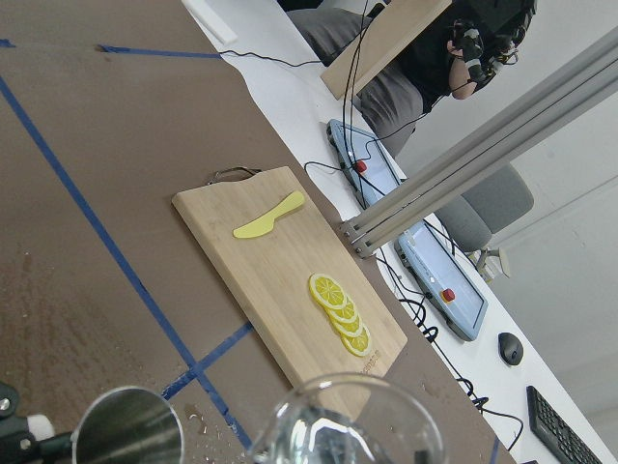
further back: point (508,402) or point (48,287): point (508,402)
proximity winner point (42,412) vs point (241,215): point (42,412)
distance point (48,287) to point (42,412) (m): 0.102
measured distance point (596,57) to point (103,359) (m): 0.605
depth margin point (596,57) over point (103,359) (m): 0.137
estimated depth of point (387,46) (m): 1.232
